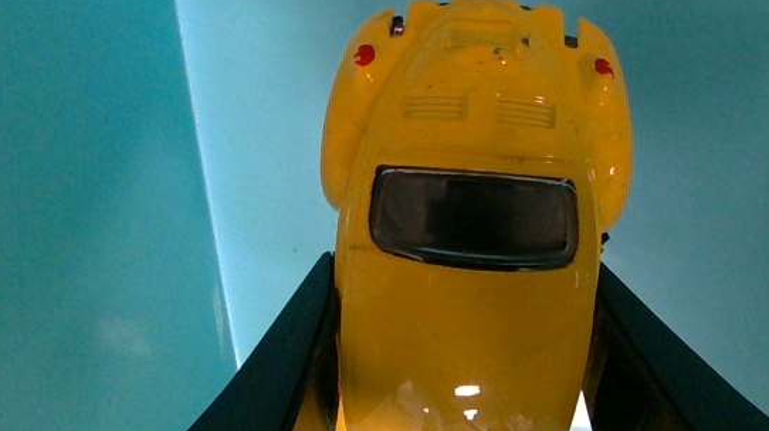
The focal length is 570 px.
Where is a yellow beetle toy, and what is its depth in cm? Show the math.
Pixel: (471, 214)
Opposite edges: (338, 232), (605, 232)
Apparent size = 605 - 338 = 267 px
Physical size ≈ 3.7 cm
Distance from the camera = focal length · physical size / apparent size = 570 · 3.7 / 267 = 7.9 cm
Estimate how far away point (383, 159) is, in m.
0.077
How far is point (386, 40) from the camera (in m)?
0.086
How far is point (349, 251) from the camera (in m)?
0.077
